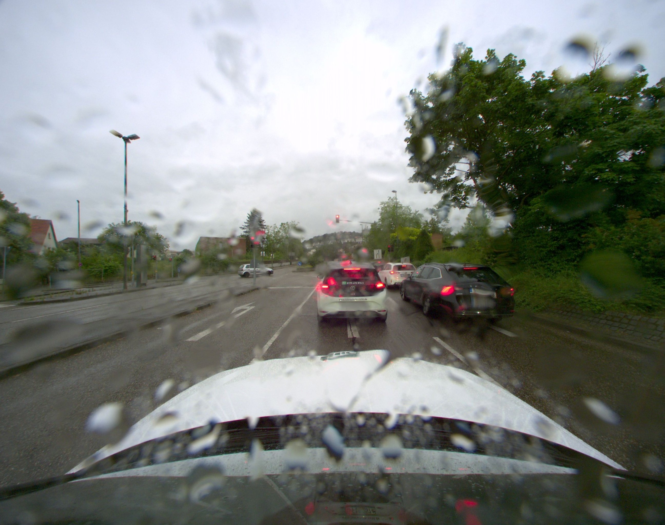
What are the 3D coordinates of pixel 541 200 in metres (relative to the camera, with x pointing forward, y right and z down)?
(8.46, 6.95, -2.05)

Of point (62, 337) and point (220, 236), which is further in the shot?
point (220, 236)

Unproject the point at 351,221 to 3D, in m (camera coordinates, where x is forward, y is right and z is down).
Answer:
(29.78, 1.76, -4.66)

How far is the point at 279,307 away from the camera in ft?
27.7

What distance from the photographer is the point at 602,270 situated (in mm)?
6753

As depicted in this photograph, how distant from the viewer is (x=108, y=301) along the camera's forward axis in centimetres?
1093

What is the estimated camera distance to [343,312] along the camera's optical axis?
582 cm

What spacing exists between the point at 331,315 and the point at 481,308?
3.29m

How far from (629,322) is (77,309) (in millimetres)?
15808

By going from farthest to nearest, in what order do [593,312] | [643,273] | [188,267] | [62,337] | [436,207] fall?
[188,267] > [436,207] > [643,273] > [593,312] > [62,337]

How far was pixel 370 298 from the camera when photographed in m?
5.83

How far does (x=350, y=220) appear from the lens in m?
29.6

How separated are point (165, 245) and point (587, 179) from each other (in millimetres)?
86015

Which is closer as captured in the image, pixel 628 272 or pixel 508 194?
pixel 628 272

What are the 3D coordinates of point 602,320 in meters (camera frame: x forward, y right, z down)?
(5.44, 5.79, 1.29)

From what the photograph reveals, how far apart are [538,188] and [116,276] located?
43.9 meters

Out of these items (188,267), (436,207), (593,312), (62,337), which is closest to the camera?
(62,337)

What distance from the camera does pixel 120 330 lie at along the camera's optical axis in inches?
211

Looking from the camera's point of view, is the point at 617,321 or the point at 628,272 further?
the point at 628,272

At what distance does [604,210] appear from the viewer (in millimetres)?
8395

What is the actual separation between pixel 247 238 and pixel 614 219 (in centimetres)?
8077

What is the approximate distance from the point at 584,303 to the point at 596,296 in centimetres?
31

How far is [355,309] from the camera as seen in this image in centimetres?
578
